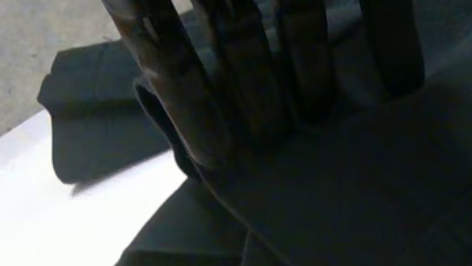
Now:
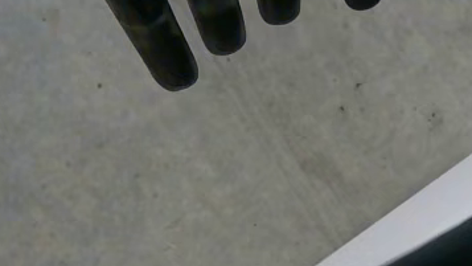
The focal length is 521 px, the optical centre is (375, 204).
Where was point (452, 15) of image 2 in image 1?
out of view
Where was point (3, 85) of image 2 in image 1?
out of view
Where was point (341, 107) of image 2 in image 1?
out of view
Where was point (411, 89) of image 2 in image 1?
out of view
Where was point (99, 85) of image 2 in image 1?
out of view
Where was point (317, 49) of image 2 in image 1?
out of view
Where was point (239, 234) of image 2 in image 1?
out of view
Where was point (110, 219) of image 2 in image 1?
out of view
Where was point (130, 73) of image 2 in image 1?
out of view
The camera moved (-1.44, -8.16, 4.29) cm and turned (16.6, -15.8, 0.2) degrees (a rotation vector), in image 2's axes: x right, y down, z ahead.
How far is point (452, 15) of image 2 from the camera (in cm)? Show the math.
Same point in image 1: out of view, so can't triangulate
Depth ≈ 74.7 cm
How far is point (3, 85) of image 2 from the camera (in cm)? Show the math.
Same point in image 1: out of view, so can't triangulate
Depth ≈ 55.0 cm
